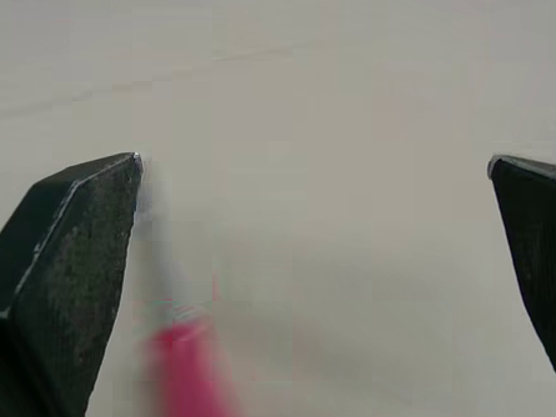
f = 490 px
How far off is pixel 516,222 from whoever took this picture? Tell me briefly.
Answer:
8.7 cm, roughly.
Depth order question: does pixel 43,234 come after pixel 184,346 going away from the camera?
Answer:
no
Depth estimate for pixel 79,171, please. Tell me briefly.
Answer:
8.1 cm, roughly.
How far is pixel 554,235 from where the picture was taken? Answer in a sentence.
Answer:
It's about 7.5 cm away.
